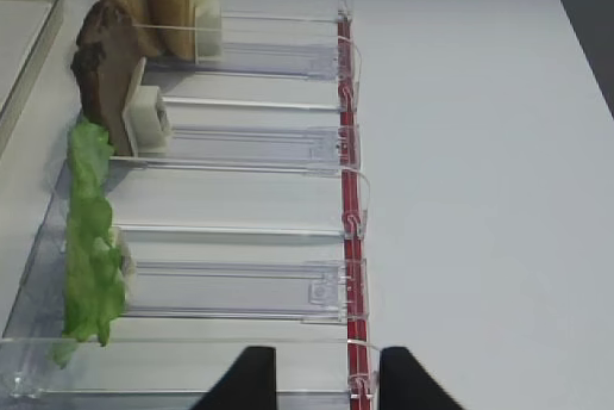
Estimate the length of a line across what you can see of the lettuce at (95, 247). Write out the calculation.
Actual size ≈ 9.9 cm
Opposite edges: (93, 338), (98, 125)
Size in pixels = √((98 - 93)² + (338 - 125)²) = 213 px
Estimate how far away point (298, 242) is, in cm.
35.4
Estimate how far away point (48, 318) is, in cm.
31.2
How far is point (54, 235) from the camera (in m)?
0.345
